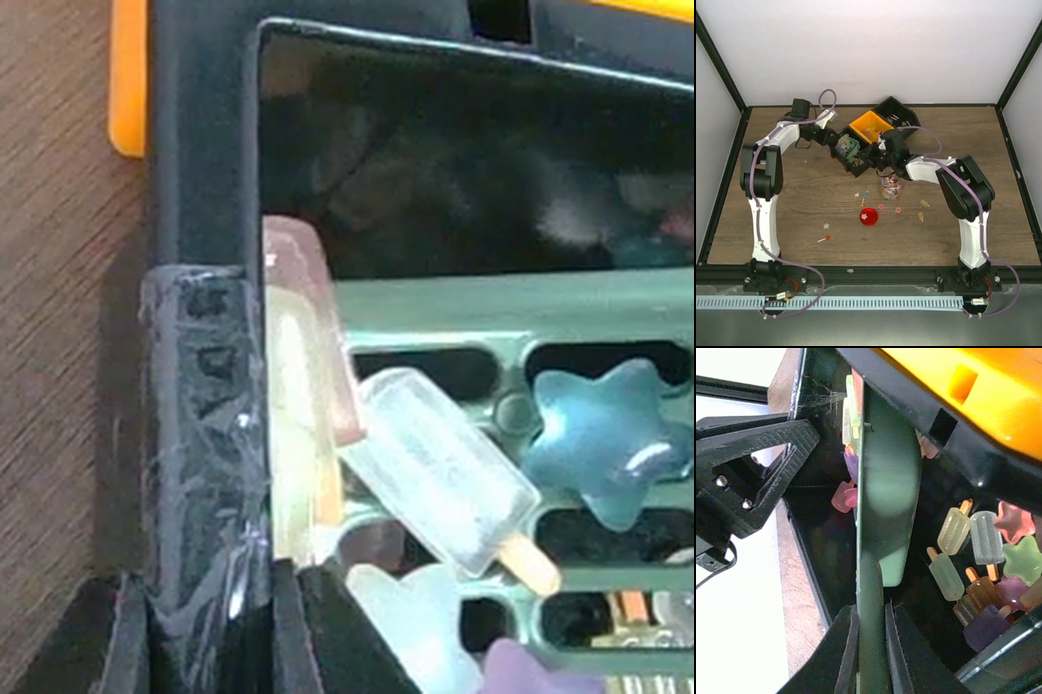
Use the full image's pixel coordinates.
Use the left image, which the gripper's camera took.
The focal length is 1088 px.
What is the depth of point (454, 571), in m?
0.15
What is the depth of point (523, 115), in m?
0.11
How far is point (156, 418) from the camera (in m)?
0.09
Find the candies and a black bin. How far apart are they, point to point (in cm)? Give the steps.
Candies: pixel (609, 432), depth: about 14.7 cm
Black bin: pixel (200, 122), depth: about 9.5 cm
Offset across the image: about 6.6 cm
Depth offset = 14.7 - 9.5 = 5.2 cm
Distance = sqrt(offset across the image^2 + depth offset^2) = sqrt(6.6^2 + 5.2^2) = 8.4 cm
